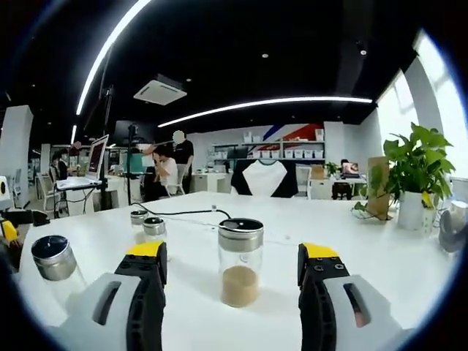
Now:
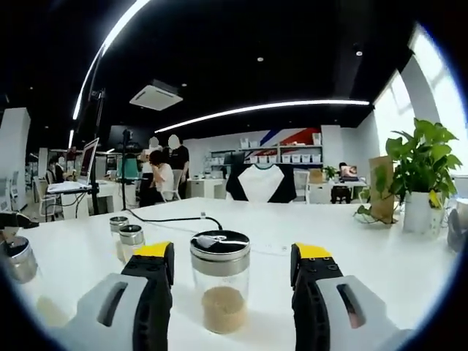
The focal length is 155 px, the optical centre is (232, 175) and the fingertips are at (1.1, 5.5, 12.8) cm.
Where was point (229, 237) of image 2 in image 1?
[246, 224]
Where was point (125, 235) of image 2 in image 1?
[149, 226]
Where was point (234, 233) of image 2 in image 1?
[250, 221]
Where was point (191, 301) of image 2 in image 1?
[211, 280]
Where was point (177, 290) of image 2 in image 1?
[196, 273]
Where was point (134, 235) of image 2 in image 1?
[158, 226]
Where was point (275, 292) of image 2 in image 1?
[281, 274]
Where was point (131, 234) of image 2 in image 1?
[154, 225]
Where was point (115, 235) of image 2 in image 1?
[135, 227]
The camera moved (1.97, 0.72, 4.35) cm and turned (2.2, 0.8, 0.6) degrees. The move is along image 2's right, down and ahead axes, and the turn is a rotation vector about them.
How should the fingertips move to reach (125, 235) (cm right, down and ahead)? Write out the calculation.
Match in image 1: (149, 226)
Lens distortion: too large to triangulate
Estimated depth ≈ 19.0 cm
Right of the camera ≈ -17.1 cm
Down from the camera ≈ 9.6 cm
Offset = (right, down, depth) - fingertips = (-17.1, 9.6, 19.0) - (1.1, 5.5, 12.8) = (-18.2, 4.1, 6.2) cm
Would the fingertips close on that exact spot? no
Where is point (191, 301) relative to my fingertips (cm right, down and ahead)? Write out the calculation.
Match in image 1: (211, 280)
Lens distortion: too large to triangulate
Estimated depth ≈ 15.8 cm
Right of the camera ≈ -5.7 cm
Down from the camera ≈ 17.8 cm
Offset = (right, down, depth) - fingertips = (-5.7, 17.8, 15.8) - (1.1, 5.5, 12.8) = (-6.8, 12.3, 3.0) cm
Would the fingertips close on that exact spot? no
